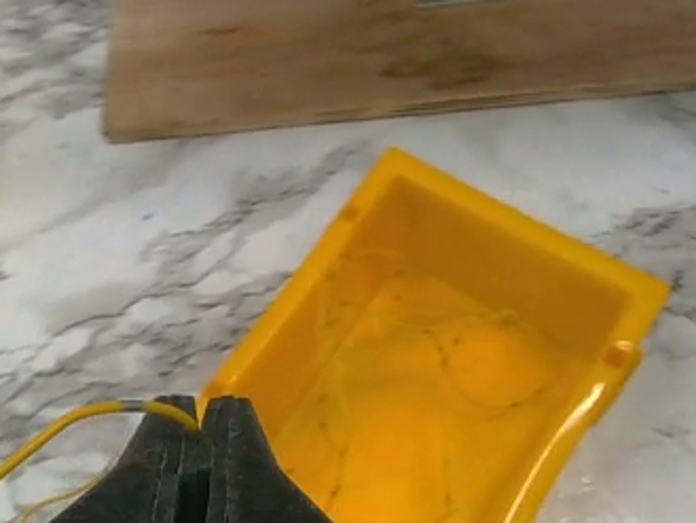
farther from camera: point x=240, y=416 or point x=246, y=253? point x=246, y=253
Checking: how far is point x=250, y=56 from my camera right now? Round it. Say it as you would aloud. forty-five centimetres
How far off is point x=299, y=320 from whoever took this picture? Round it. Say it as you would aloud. thirty-two centimetres
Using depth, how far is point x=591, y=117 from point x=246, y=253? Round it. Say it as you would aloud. nineteen centimetres
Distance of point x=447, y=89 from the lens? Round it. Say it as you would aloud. forty-four centimetres
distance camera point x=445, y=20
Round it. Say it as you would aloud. forty-five centimetres
